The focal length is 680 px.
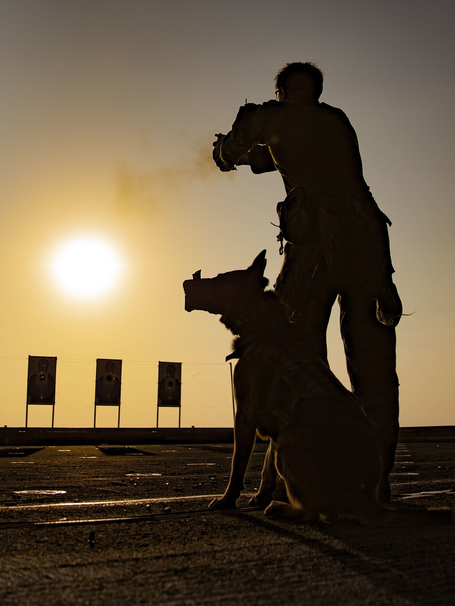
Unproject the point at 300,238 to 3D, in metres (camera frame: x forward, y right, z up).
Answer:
(4.39, 0.47, 0.42)

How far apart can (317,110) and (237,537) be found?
2825 millimetres

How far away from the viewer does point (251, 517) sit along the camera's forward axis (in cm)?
341

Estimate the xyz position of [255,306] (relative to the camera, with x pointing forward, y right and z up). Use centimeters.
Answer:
(391, 16, -2)

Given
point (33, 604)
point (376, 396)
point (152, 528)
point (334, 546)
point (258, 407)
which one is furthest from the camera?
point (376, 396)

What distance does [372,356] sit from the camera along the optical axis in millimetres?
4326

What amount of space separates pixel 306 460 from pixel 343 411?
317 millimetres

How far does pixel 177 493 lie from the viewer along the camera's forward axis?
5011 millimetres

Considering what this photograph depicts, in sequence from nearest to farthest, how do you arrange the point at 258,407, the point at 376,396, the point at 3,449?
1. the point at 258,407
2. the point at 376,396
3. the point at 3,449

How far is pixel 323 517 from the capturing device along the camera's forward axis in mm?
3094

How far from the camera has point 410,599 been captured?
179 centimetres

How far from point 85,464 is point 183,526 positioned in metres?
6.65

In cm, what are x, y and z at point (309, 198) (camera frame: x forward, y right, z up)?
(438, 53, 68)

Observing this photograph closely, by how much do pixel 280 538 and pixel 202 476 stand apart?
4131 mm

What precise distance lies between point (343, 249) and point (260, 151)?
0.98 metres

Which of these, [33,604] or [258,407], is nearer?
[33,604]

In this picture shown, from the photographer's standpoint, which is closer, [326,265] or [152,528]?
[152,528]

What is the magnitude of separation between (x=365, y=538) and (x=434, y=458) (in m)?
8.89

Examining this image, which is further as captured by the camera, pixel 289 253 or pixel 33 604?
pixel 289 253

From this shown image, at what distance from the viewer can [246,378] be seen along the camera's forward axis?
3.67m

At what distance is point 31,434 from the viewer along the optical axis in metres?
33.6

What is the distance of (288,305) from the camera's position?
4.32m

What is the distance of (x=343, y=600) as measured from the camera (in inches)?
69.5
